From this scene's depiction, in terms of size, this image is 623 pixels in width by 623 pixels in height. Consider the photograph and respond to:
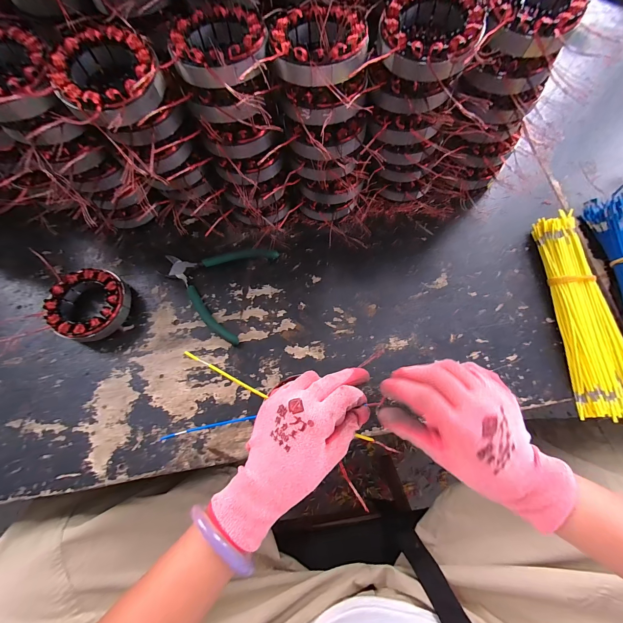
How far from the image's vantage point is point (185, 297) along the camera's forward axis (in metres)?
0.38

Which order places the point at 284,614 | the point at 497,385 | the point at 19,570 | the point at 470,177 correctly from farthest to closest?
the point at 470,177, the point at 284,614, the point at 19,570, the point at 497,385

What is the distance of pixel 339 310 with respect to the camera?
367 mm

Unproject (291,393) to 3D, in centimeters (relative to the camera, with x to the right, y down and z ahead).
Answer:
(-1.8, 7.3, 26.4)

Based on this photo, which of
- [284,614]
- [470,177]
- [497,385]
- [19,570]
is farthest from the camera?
[470,177]

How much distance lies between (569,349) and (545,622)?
29.0 cm

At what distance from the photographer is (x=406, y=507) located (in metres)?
0.68

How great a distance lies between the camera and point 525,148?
43.2 cm

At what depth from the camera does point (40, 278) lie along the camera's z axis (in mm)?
387

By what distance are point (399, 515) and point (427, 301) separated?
0.57 m

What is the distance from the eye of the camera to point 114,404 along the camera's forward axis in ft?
1.09

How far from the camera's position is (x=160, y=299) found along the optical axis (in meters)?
0.38

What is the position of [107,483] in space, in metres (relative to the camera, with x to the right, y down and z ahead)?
(-0.211, 0.178, 0.303)

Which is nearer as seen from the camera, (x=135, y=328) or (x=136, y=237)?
(x=135, y=328)

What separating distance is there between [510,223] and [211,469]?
0.53 metres

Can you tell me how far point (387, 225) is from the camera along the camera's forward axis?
40.5 cm

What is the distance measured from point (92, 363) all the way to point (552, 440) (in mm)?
629

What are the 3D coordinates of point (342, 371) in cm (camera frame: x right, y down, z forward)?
(3.1, 5.9, 29.0)

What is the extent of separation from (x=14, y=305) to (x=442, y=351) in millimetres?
534

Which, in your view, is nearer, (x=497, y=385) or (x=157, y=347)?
(x=497, y=385)

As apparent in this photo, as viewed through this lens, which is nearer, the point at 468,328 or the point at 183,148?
the point at 183,148

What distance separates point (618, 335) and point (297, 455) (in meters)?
0.38

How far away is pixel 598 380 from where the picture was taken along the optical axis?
0.32m
